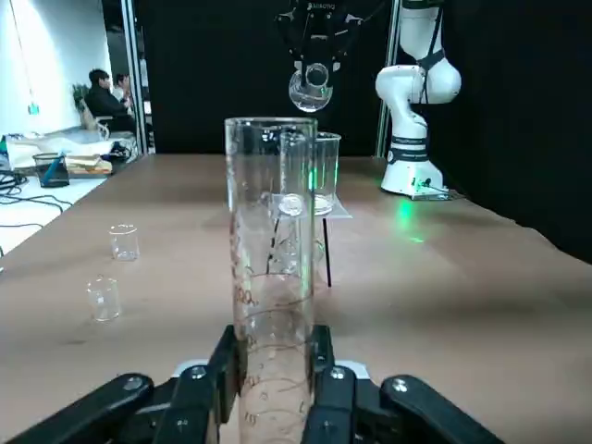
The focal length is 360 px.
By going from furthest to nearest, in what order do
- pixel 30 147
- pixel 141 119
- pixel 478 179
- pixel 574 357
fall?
pixel 141 119 > pixel 30 147 > pixel 478 179 > pixel 574 357

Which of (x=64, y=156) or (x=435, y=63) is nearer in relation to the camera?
(x=435, y=63)

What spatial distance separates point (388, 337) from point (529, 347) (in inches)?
7.53

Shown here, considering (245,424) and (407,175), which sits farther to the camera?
(407,175)

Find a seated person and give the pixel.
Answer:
(106,103)

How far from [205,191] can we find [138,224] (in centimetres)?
30.6

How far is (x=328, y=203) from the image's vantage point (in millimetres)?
601

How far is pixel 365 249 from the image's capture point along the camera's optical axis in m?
0.766

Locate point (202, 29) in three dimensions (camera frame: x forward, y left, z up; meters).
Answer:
(1.518, 0.407, 0.844)

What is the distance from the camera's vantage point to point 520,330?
518mm

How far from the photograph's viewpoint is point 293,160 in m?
0.113

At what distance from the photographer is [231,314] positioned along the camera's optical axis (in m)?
0.527

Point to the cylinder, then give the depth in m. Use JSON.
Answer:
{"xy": [275, 232], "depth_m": 0.119}

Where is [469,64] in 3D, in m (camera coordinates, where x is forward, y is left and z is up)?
(1.151, -0.556, 0.527)

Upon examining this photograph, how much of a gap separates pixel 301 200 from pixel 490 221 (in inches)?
39.19

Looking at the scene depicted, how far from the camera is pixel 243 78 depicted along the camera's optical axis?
161.3 cm

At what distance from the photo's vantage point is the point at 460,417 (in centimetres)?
8.8

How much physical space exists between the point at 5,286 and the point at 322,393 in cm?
68.1

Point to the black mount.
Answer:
(323, 12)

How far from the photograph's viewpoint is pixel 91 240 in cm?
75.5
